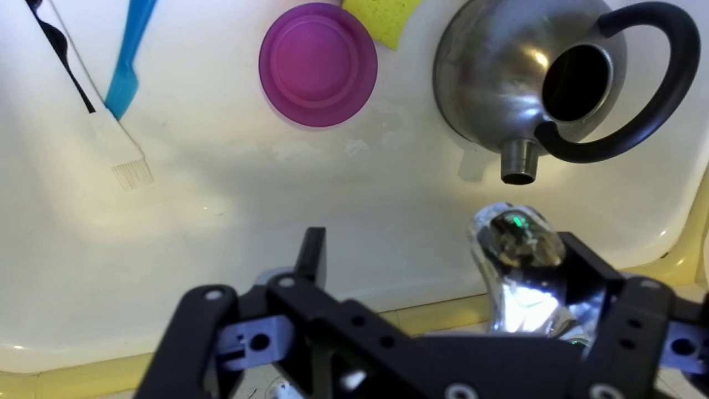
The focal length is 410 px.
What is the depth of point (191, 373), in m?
0.081
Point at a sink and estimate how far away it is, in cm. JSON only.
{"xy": [232, 249], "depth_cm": 48.1}
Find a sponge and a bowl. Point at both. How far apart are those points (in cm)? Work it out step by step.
Sponge: at (385, 19), depth ≈ 42.4 cm
Bowl: at (313, 63), depth ≈ 44.0 cm
Difference across the image ≈ 8.6 cm
Depth difference = 44.0 − 42.4 = 1.6 cm
Straight-line distance = √(difference across the image² + depth difference²) = √(8.6² + 1.6²) = 8.7 cm
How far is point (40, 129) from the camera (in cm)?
41.2
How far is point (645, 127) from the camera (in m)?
0.309
